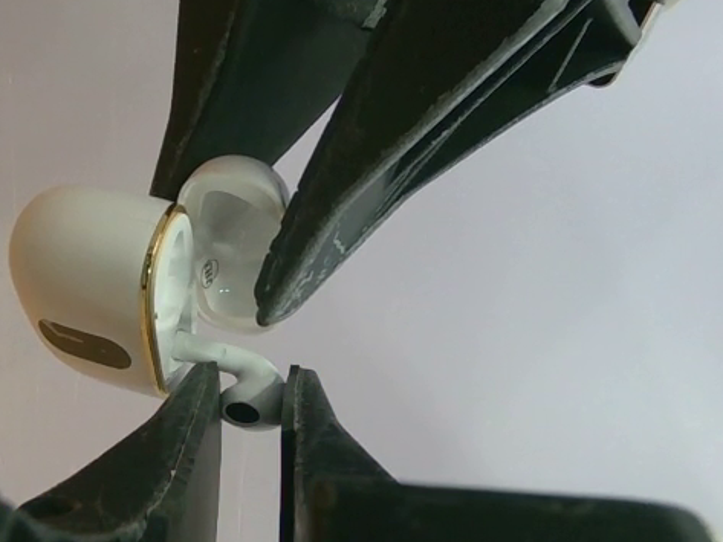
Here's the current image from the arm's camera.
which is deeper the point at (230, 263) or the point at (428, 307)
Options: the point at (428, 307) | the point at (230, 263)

the point at (428, 307)

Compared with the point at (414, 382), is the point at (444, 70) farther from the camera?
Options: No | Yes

No

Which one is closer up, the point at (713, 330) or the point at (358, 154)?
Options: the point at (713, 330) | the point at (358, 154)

the point at (358, 154)

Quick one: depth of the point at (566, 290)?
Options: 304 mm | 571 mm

571 mm

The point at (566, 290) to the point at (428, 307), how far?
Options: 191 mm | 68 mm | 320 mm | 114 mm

114 mm

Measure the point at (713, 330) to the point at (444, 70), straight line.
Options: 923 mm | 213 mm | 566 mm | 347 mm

566 mm

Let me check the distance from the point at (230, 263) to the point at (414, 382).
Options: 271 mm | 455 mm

455 mm

